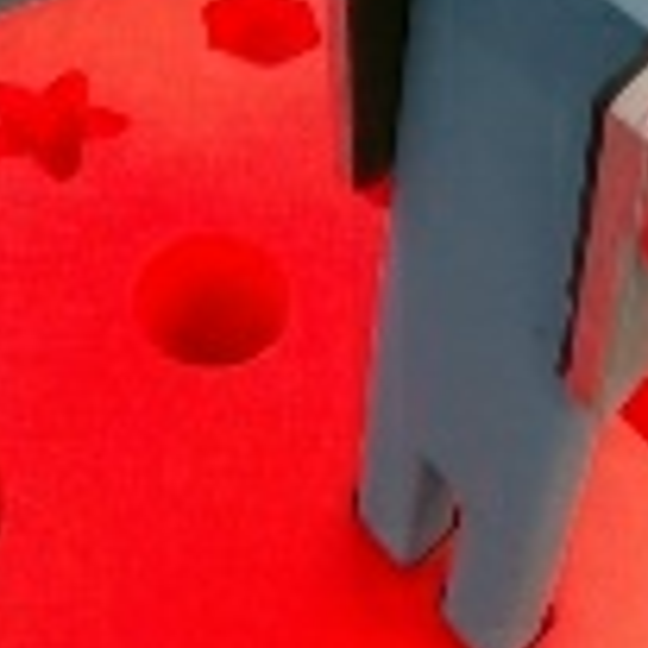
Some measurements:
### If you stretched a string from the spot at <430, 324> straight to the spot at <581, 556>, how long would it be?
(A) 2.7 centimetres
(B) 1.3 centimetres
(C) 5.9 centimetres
C

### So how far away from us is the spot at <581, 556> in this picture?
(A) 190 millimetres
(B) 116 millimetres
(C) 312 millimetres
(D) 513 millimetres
A

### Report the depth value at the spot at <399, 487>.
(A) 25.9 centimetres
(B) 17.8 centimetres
B

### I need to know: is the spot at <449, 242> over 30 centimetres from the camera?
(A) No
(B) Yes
A

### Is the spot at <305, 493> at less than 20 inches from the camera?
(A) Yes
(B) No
A

